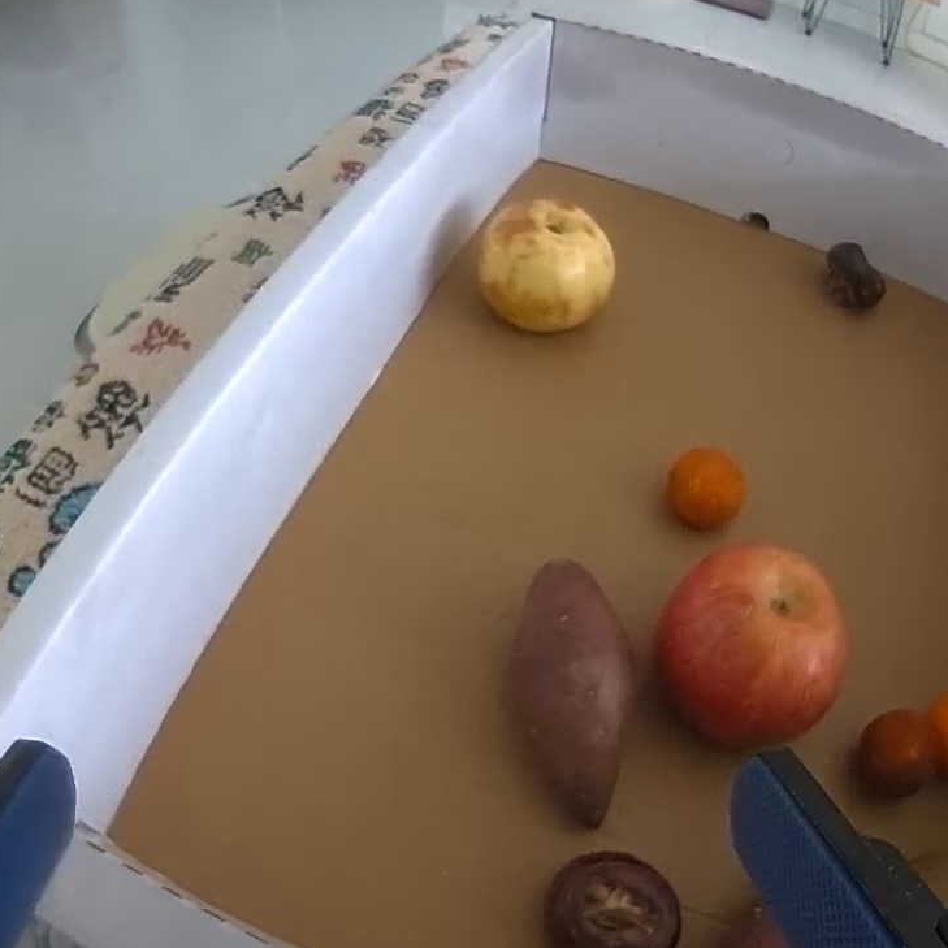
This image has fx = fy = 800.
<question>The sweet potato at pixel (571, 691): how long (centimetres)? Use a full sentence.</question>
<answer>Judging from the image, the sweet potato at pixel (571, 691) is about 6.9 centimeters long.</answer>
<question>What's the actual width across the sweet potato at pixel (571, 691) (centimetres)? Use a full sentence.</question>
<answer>The physical width of the sweet potato at pixel (571, 691) comes out to 4.1 centimeters.</answer>
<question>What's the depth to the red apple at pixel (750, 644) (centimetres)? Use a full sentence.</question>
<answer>Relative to the camera, the red apple at pixel (750, 644) sits at a depth of 22.1 centimeters.</answer>
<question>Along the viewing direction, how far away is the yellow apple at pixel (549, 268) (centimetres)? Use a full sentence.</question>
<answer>The yellow apple at pixel (549, 268) has a depth from the camera of 33.2 centimeters.</answer>
